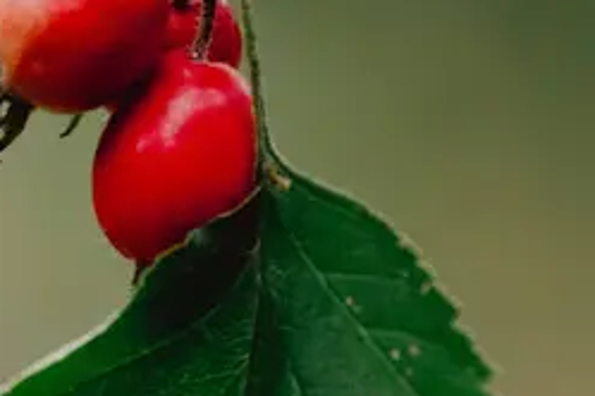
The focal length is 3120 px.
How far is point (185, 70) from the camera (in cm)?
20.1
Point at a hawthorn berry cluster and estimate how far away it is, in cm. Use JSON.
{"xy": [89, 58], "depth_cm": 20.0}
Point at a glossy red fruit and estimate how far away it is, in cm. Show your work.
Location: (175, 156)
Endpoints: (120, 251), (225, 65)
Span in pixels = √((225 − 120)² + (251 − 65)²) = 214 px
True span ≈ 1.4 cm
Depth = focal length × true span / span in pixels = 3120 × 1.4 / 214 = 20.4 cm
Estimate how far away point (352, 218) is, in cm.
20.0
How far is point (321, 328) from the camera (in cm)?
20.4
